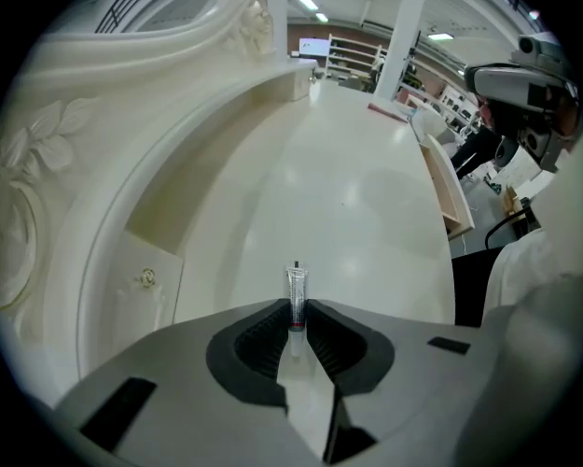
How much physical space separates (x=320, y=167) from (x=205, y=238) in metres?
0.16

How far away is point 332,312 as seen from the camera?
79 millimetres

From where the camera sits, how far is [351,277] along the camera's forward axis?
0.12m

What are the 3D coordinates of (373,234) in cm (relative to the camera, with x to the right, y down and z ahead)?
(8.7, 0.2, 13.6)

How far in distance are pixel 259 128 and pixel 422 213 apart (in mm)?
294

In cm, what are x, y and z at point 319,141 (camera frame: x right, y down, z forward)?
(4.4, -14.7, 19.6)

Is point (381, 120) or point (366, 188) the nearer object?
point (366, 188)

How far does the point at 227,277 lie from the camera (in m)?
0.12

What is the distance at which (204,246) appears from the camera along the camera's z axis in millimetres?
133

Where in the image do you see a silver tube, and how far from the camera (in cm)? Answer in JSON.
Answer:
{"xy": [296, 290], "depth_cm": 11.8}

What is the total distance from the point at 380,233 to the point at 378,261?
32mm

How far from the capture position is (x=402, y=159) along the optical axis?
186 mm

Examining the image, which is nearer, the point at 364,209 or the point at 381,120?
the point at 364,209

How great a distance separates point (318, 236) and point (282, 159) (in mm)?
121

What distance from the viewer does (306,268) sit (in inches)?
4.91

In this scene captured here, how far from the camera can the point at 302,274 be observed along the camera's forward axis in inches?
4.85

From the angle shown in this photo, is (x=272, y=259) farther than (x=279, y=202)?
No

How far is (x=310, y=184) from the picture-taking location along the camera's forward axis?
0.527 feet
